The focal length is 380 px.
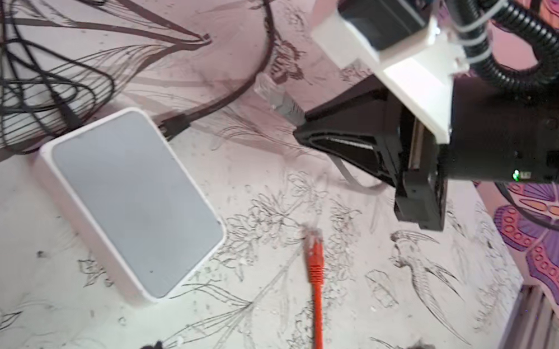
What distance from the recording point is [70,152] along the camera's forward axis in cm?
20.9

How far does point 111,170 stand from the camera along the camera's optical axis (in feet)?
0.72

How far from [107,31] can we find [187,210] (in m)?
0.14

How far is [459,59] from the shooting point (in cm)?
17.6

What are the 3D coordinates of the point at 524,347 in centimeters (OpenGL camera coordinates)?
(34.0, -22.3, -53.3)

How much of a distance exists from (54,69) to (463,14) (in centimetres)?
23.9

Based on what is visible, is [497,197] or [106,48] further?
[497,197]

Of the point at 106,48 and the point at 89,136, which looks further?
the point at 106,48

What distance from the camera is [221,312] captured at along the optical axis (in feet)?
0.85

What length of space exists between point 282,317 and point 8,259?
17.8cm

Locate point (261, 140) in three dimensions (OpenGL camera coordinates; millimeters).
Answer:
(-17, 31, -346)

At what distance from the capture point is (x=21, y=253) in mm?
197

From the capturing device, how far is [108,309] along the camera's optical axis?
215mm

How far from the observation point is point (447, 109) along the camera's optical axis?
0.631ft

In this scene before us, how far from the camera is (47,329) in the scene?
19.3 centimetres

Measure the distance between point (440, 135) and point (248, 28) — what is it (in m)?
0.27

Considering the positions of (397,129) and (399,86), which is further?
(397,129)
